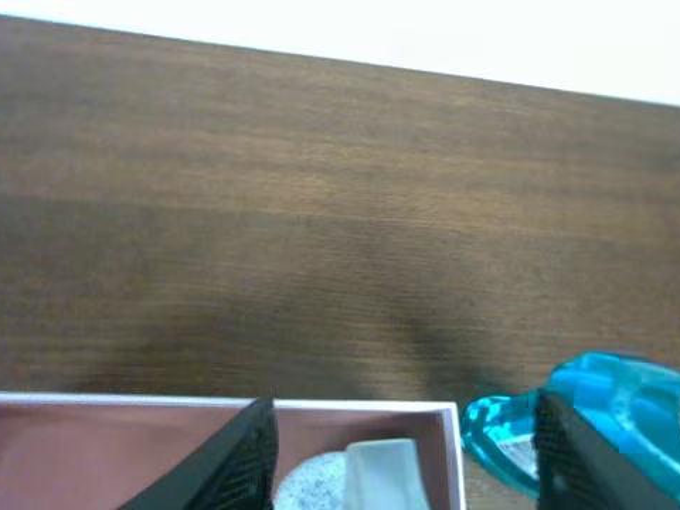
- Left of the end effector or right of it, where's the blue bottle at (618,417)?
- right
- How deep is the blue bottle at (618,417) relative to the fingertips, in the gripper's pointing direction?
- 0.030 metres
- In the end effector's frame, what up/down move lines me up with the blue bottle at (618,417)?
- down 0.028 metres
